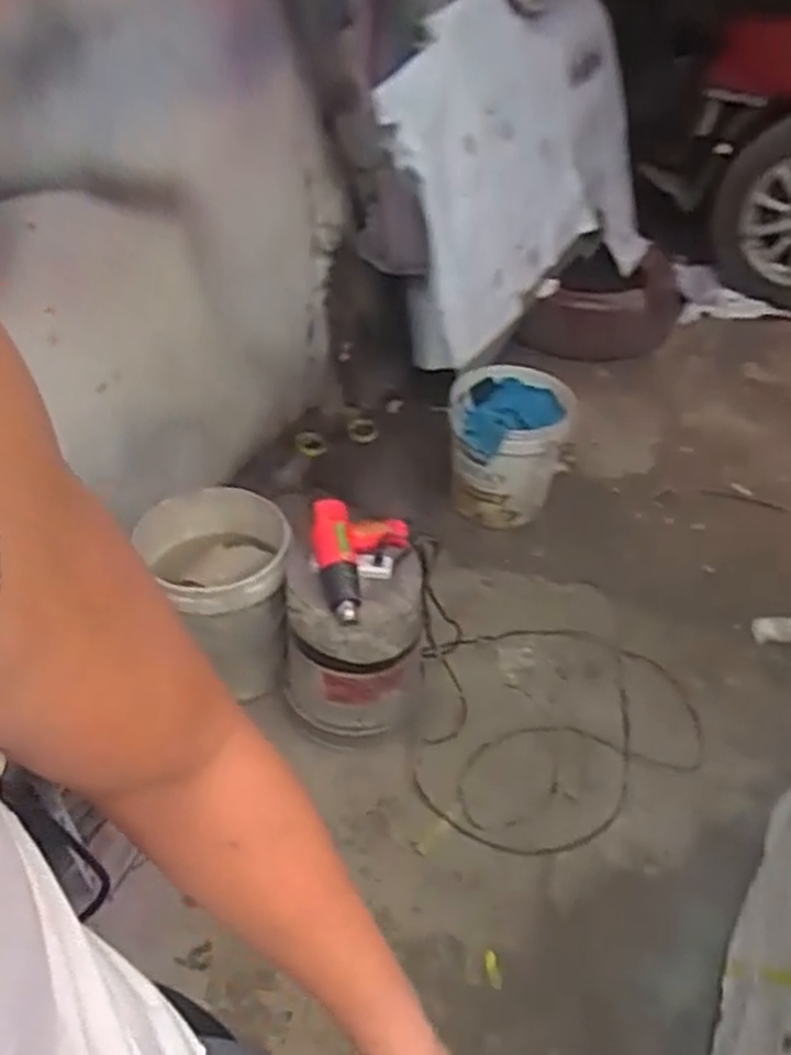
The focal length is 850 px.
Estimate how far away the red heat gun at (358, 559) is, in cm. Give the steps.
Edge pixels: (341, 500), (341, 624)
Real span: about 22.1 cm
Span in pixels = 624 - 500 = 124 px
Distance = focal length * real span / span in pixels = 850 * 22.1 / 124 = 151.5 cm
